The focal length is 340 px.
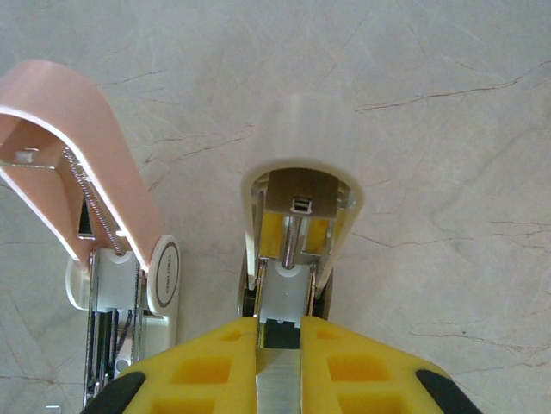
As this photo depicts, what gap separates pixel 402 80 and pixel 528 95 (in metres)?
0.045

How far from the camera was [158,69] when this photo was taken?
0.125 metres

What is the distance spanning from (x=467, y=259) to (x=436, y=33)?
0.271 feet

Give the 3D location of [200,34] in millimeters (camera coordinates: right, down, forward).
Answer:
(-27, -65, 125)

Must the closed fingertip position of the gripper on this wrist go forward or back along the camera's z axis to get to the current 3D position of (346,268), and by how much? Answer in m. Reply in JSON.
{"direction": "forward", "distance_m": 0.029}

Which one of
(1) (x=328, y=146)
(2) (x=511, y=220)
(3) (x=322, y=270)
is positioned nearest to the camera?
(1) (x=328, y=146)

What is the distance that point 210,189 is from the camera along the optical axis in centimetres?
12.4

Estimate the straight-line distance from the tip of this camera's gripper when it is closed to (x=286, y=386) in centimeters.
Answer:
4.0

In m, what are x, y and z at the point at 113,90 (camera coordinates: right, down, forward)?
(-0.059, -0.044, 0.126)

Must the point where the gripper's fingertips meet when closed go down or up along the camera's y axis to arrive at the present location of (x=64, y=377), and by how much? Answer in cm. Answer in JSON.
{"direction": "down", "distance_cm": 2.8}

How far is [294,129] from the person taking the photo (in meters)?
0.060

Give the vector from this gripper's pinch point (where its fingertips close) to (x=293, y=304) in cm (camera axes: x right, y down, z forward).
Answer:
(0.5, -0.7, 0.7)

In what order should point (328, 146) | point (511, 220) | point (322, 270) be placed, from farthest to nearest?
point (511, 220) > point (322, 270) > point (328, 146)

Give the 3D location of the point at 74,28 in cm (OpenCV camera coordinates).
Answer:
(-7.5, -6.8, 12.7)

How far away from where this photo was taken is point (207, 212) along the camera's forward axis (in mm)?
124

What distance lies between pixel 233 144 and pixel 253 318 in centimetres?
6.4

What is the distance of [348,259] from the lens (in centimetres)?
12.2

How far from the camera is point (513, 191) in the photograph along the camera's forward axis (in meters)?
0.120

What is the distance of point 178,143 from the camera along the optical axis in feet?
0.409

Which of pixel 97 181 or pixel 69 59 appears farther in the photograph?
pixel 69 59

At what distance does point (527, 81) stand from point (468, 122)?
2.6cm

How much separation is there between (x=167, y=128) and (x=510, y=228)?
0.130 meters

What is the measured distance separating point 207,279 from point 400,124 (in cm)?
9.0

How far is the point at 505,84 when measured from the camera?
12.1 cm

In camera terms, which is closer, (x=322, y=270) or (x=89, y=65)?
(x=322, y=270)

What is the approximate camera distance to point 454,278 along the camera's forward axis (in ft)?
0.394

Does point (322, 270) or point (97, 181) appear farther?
point (322, 270)
